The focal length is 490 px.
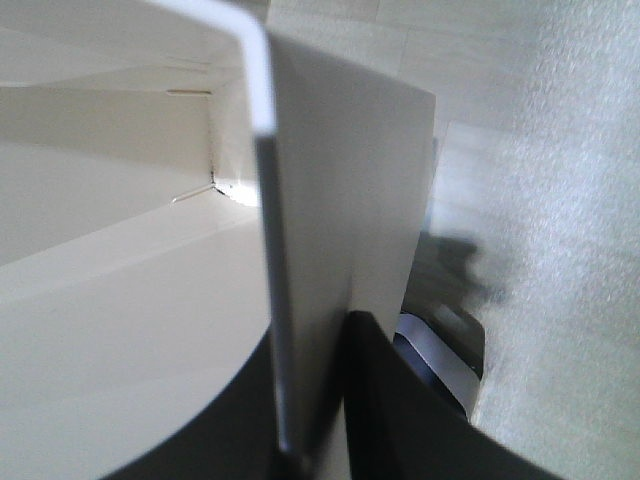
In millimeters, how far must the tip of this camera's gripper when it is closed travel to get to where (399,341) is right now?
642

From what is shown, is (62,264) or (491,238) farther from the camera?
(491,238)

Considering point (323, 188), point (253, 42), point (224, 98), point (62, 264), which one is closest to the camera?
point (253, 42)

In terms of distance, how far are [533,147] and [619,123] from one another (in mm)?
112

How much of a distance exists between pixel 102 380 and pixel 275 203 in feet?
0.779

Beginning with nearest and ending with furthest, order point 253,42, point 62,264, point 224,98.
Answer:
point 253,42 < point 62,264 < point 224,98

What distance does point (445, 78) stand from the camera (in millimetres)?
775

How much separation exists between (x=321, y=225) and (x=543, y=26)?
29.14 inches

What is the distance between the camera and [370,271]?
182 mm

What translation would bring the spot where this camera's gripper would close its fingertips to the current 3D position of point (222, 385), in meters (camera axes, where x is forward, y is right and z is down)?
(0.149, -0.054, 0.058)

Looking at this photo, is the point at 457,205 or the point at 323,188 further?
the point at 457,205

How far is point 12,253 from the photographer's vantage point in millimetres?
358

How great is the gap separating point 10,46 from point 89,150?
128 mm

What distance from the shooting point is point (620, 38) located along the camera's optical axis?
0.685 m

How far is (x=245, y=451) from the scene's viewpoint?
2.53 inches

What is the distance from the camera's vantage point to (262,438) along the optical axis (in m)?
0.068

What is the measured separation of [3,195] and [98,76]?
112 mm

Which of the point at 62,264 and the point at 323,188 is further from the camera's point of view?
the point at 62,264

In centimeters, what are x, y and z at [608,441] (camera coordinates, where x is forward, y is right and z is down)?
(73.4, 42.1, 31.9)

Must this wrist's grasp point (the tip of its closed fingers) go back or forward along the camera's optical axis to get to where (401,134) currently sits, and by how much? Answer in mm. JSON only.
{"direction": "forward", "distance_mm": 101}

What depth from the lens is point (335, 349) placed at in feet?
0.399

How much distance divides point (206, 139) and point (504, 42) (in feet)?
1.540

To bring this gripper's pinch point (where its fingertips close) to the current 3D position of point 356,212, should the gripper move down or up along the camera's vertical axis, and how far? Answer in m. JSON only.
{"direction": "up", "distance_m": 0.034}

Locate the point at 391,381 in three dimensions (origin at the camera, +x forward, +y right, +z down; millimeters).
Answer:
(85, 12, 27)

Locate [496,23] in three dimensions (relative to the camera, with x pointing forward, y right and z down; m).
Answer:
(0.741, 0.259, -0.300)

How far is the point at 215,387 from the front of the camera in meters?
0.266

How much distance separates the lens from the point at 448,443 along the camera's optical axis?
6.6cm
